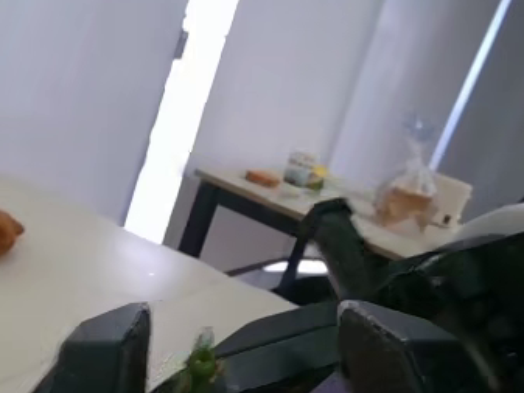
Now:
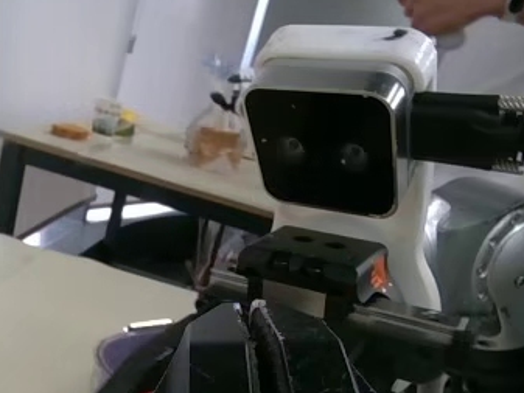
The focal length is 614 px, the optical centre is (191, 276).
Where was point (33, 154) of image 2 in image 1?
[225, 195]
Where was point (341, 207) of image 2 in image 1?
moved
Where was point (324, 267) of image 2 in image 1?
moved
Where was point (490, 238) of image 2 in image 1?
out of view
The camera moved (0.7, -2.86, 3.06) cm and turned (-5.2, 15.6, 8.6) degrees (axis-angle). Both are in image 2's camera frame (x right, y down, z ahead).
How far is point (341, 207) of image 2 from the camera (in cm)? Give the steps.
In image 1: it moved, so can't triangulate
Depth by eye ≈ 17.8 cm
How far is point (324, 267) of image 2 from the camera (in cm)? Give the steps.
In image 1: it moved, so can't triangulate
Depth by eye ≈ 16.7 cm
